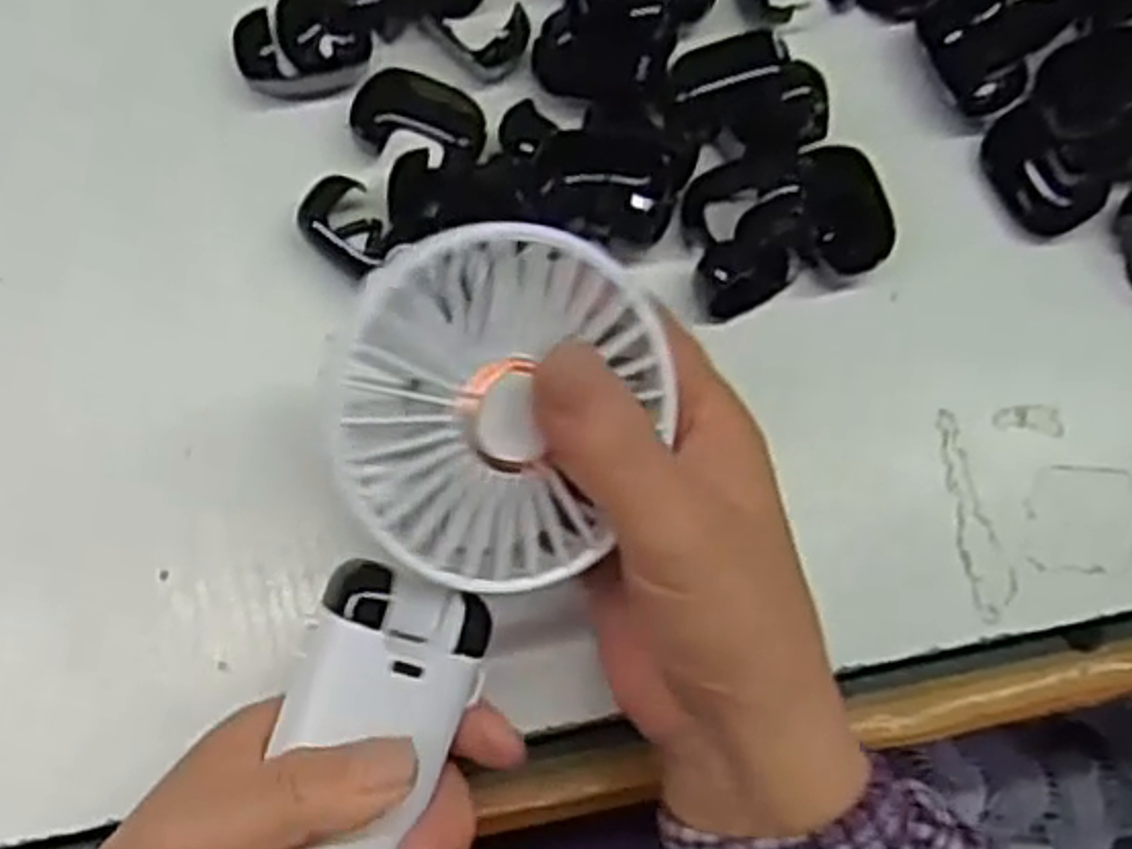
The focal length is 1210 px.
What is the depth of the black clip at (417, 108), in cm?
39.1
